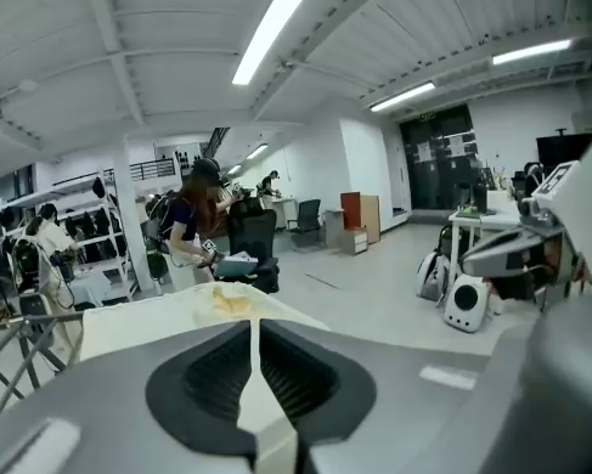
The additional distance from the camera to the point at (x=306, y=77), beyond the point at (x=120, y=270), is 1.8 ft.
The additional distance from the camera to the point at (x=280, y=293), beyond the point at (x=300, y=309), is 1.1 ft.
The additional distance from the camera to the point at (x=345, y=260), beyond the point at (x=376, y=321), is 4.8 ft.
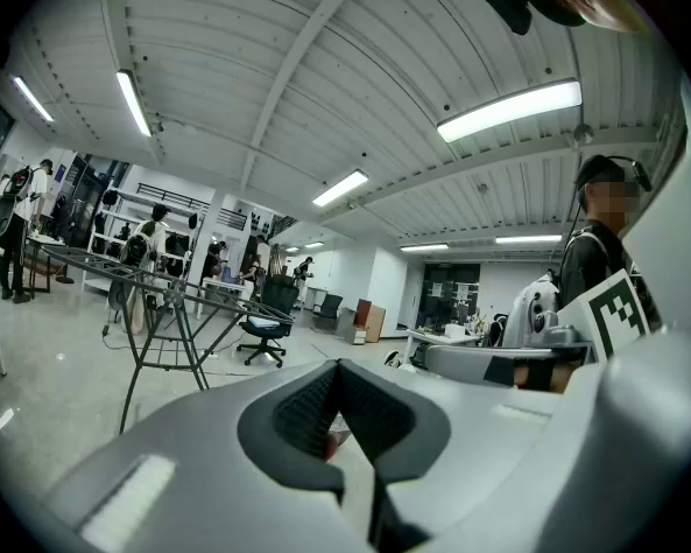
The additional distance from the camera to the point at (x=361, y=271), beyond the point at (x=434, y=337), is 9.0 ft.
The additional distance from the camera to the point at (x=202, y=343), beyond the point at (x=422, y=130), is 1.0 ft.
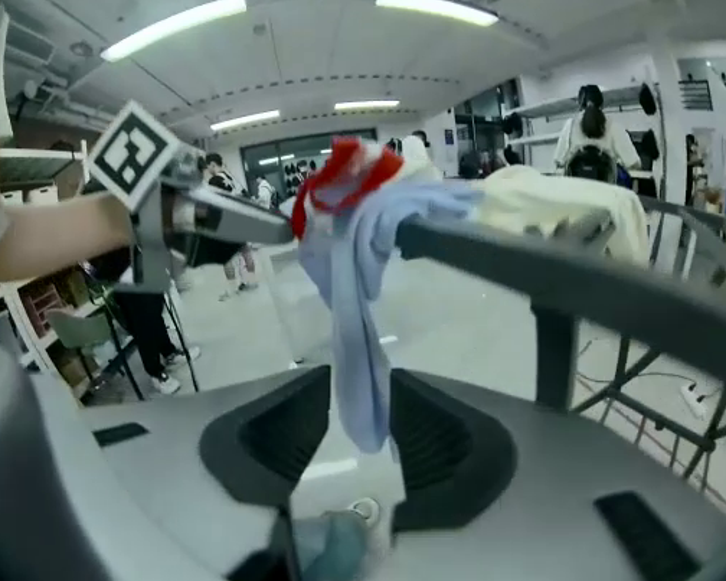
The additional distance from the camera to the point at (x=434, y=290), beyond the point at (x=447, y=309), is 0.9 ft.
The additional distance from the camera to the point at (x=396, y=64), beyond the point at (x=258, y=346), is 2.2 ft.
